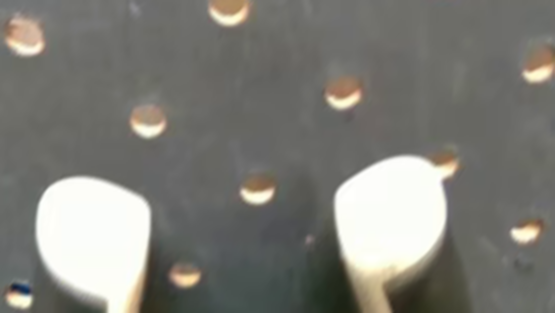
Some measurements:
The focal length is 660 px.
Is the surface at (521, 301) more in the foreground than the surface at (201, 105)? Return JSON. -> {"estimate": false}
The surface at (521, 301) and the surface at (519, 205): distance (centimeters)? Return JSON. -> {"estimate_cm": 1.9}
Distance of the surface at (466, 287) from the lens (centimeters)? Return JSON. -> {"estimate_cm": 10.6}
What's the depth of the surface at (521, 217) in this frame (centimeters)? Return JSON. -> {"estimate_cm": 10.1}
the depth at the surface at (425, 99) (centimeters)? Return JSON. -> {"estimate_cm": 9.1}
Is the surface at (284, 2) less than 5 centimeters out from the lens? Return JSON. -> {"estimate": false}
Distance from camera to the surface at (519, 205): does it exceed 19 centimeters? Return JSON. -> {"estimate": false}
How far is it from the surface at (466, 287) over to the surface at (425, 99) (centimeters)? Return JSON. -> {"estimate_cm": 3.4}
